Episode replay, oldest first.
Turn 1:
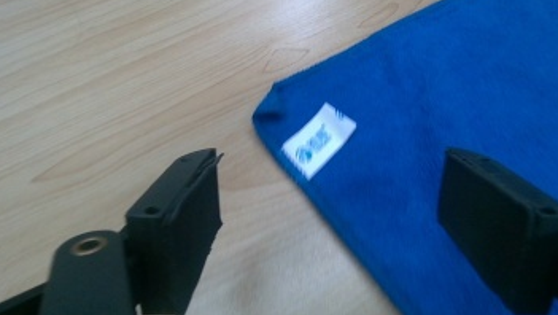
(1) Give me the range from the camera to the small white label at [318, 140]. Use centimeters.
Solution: approx. 16.9 cm
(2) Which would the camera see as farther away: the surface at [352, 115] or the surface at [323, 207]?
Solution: the surface at [352, 115]
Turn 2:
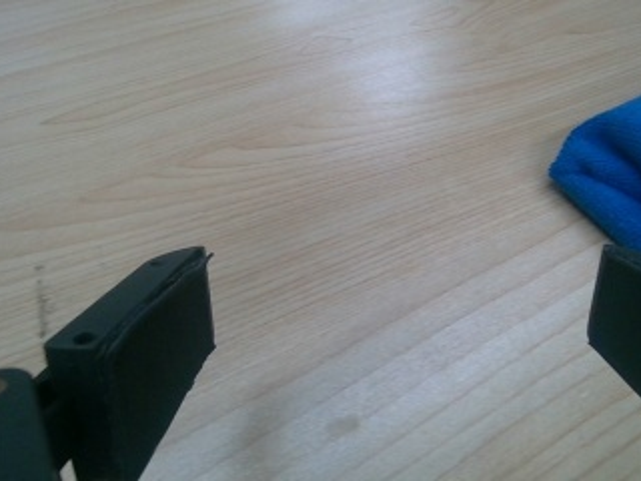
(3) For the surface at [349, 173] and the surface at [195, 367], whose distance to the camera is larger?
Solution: the surface at [349, 173]
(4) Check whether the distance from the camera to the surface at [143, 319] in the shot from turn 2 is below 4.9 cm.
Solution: no
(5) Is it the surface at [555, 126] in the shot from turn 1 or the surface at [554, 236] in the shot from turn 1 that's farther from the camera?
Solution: the surface at [555, 126] in the shot from turn 1
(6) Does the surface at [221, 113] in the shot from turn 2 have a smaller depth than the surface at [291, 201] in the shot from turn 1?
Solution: no
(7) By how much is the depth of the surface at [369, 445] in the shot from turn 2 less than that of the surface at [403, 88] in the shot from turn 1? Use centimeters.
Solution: 6.2 cm
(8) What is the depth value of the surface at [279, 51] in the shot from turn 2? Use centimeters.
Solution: approx. 23.3 cm
